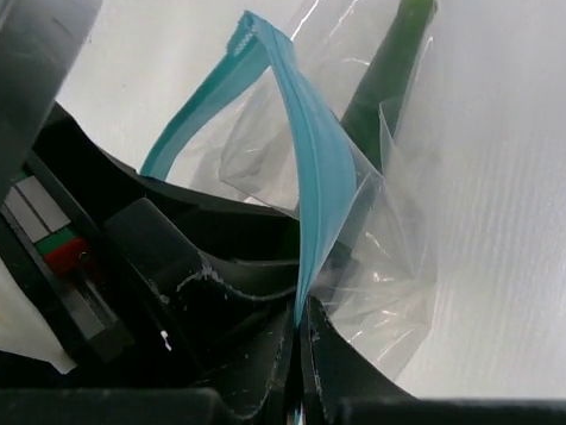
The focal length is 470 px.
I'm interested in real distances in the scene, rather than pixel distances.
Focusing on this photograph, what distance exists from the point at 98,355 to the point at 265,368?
0.03m

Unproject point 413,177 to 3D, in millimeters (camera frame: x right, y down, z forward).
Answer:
(69, -18, 246)

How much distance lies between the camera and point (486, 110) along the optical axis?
227mm

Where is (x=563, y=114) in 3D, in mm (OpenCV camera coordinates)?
(131, -46, 212)

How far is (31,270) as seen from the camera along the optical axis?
0.295 ft

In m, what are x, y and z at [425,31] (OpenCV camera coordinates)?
(0.072, -0.091, 0.236)

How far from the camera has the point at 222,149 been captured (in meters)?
0.30

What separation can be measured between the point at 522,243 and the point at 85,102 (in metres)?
0.30

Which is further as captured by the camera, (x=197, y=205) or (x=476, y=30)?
(x=476, y=30)

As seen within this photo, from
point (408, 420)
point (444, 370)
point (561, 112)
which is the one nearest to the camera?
point (408, 420)

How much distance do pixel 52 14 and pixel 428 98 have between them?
0.673 feet

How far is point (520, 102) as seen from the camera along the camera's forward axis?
8.66 inches

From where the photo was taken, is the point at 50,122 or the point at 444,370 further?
the point at 444,370

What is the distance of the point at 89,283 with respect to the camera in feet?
0.31

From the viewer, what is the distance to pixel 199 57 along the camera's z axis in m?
0.30

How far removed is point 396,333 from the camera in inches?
10.10

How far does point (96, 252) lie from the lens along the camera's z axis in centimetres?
9.6

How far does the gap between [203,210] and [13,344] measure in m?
0.08

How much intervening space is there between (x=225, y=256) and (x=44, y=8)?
12.2cm

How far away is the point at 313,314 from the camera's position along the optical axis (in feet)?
0.40

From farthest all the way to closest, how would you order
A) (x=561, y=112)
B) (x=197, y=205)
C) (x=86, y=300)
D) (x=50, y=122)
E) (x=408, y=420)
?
(x=561, y=112) > (x=197, y=205) > (x=50, y=122) > (x=86, y=300) > (x=408, y=420)

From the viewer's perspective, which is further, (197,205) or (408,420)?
(197,205)

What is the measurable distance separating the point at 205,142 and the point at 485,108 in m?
0.17
